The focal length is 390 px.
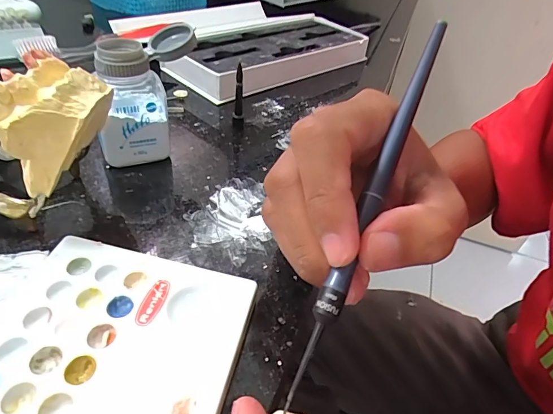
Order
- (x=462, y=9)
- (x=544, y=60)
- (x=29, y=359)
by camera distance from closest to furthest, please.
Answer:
(x=29, y=359) < (x=462, y=9) < (x=544, y=60)

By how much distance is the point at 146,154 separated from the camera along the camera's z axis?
0.798ft

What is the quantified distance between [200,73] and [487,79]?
0.940 metres

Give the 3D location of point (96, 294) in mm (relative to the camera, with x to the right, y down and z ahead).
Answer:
(-76, 37, 162)

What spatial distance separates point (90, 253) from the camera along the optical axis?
17.6cm

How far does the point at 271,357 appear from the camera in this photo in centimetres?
16.0

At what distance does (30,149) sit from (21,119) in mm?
14

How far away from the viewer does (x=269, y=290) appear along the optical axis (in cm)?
18.5

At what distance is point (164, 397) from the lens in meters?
0.133

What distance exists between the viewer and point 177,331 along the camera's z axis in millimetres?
153

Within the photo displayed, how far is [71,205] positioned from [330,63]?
0.957 ft

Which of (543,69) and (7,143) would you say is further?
(543,69)

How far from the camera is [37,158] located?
0.164 metres

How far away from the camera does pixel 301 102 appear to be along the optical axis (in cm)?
34.0

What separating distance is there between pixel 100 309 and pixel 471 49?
41.48 inches

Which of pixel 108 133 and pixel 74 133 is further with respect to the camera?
pixel 108 133

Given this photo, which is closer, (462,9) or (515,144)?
(515,144)

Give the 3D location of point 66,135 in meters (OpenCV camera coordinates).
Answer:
(-0.088, -0.030, 0.162)

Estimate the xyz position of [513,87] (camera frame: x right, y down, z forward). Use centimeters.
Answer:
(61.9, -31.4, 102.2)

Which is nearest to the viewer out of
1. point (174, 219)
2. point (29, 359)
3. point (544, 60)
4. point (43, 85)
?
point (29, 359)

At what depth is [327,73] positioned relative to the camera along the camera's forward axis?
1.330ft

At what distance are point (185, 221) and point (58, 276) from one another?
0.223ft

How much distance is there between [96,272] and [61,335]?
0.031 m
